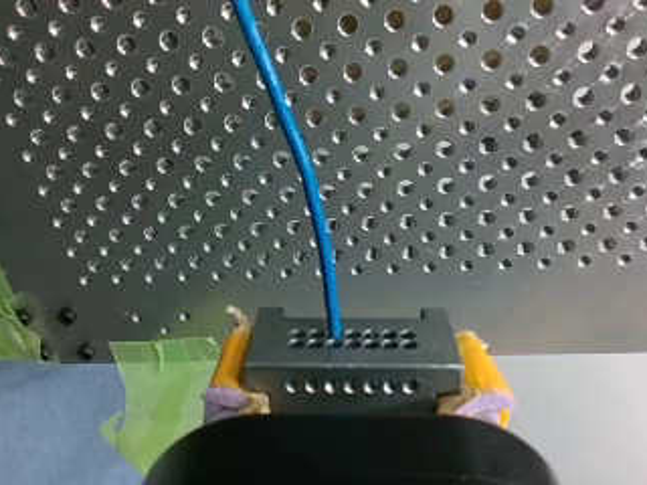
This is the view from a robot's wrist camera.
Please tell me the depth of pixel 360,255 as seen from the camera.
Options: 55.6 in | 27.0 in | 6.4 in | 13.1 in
13.1 in
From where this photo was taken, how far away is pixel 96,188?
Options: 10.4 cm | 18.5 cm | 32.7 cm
32.7 cm
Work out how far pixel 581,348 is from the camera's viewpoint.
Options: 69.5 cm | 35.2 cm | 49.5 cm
35.2 cm
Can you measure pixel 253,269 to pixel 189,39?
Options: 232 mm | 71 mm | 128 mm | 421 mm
128 mm
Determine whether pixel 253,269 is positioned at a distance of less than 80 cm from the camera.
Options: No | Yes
Yes
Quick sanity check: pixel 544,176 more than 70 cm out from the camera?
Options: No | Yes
No
